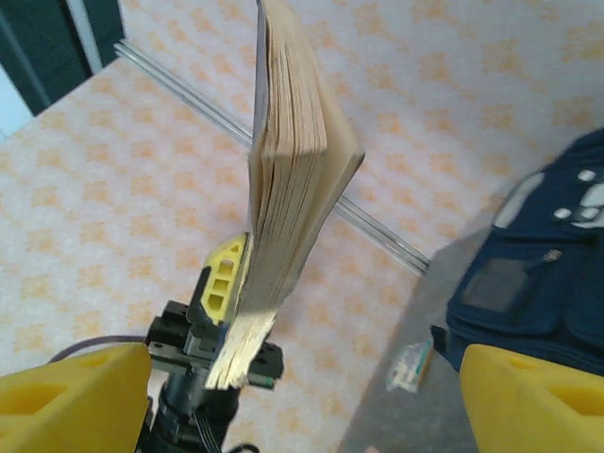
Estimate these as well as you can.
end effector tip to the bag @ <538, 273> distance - 404 mm
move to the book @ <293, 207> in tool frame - 4 mm left / 31 mm up / 27 mm forward
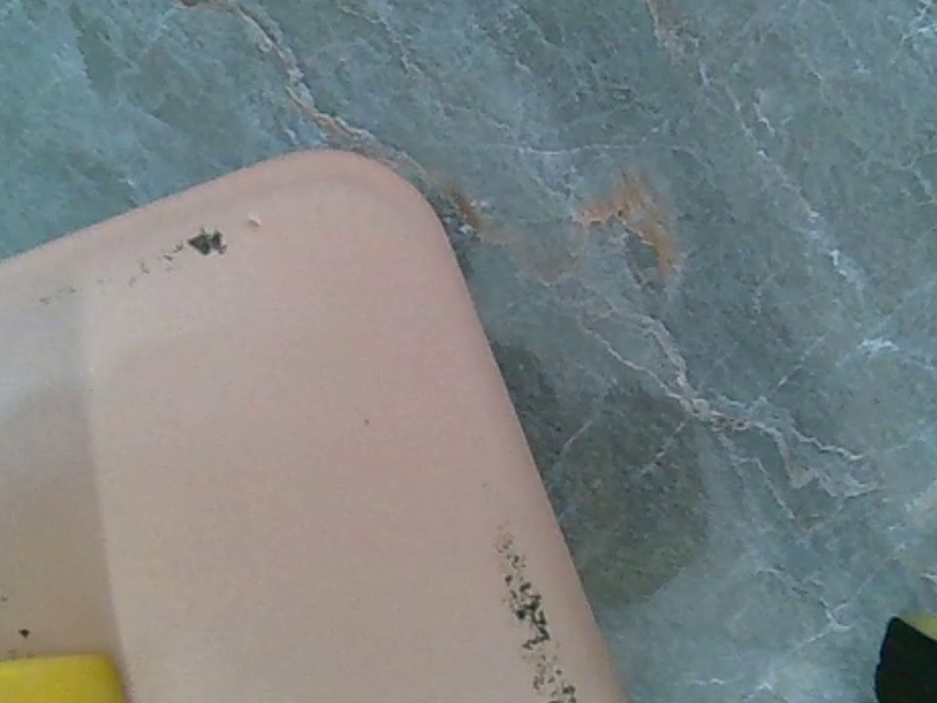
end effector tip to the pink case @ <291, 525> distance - 29 mm
